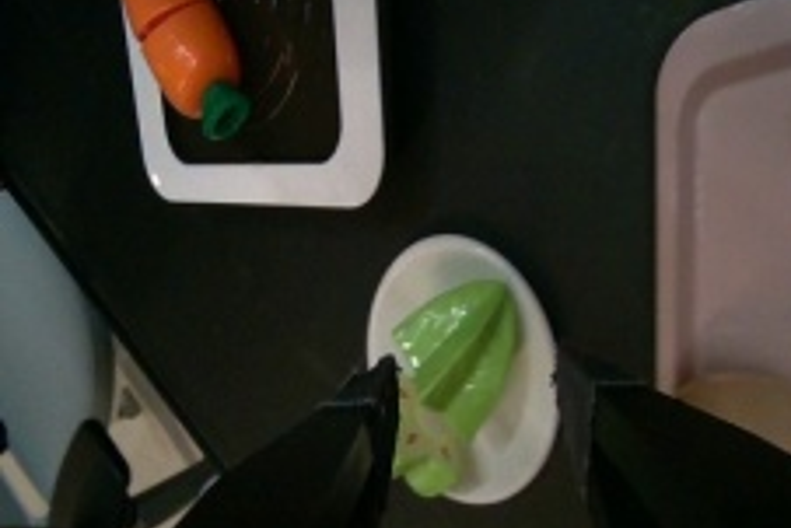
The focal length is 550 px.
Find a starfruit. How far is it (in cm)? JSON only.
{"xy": [449, 368], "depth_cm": 22.0}
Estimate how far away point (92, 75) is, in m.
0.345
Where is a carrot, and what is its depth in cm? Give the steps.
Pixel: (169, 5)
Edge pixels: (144, 47), (216, 11)
Span in the image = sqrt((216 - 144)^2 + (47 - 11)^2) = 80 px
Physical span: about 3.1 cm
Distance from the camera = focal length * physical span / span in the image = 550 * 3.1 / 80 = 21.3 cm
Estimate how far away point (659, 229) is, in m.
0.198
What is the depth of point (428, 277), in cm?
24.9
